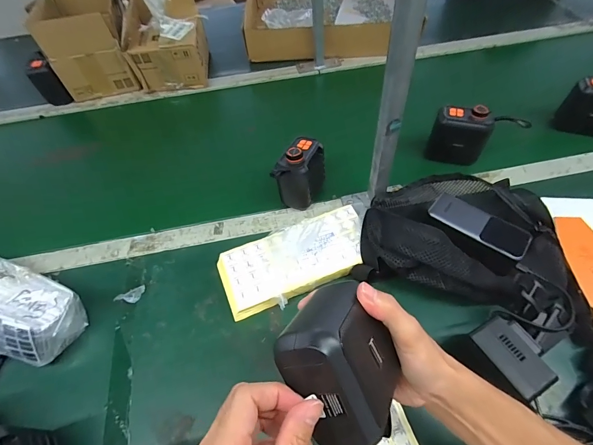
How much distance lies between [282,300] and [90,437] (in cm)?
26.4

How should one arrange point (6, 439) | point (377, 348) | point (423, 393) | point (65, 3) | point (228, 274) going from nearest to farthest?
point (377, 348) → point (423, 393) → point (6, 439) → point (228, 274) → point (65, 3)

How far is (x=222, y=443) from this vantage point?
0.17 meters

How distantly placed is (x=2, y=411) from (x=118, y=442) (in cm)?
15.6

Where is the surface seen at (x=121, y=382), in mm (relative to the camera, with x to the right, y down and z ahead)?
(-215, 197, 398)

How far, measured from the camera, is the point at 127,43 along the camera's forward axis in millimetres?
678

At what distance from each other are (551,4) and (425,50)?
0.46 metres

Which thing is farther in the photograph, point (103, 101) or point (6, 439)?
point (103, 101)

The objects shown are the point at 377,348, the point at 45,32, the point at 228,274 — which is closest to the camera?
the point at 377,348

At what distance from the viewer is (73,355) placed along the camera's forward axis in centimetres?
42.6

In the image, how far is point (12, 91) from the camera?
1.00 m

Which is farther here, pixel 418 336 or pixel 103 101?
pixel 103 101

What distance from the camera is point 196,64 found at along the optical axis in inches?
28.42

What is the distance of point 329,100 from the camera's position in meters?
0.81

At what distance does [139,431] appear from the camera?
0.37 meters

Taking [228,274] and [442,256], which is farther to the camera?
[228,274]

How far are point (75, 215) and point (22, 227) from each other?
10.4 centimetres

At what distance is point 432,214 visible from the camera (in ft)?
1.51

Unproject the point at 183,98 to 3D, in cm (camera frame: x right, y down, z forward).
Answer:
(-27.1, -29.8, 77.8)

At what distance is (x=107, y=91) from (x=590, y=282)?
97.5cm

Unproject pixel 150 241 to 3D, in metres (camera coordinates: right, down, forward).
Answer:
(-0.236, 0.031, 0.524)

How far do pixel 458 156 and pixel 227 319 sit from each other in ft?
1.57

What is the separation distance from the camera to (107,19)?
0.66 meters
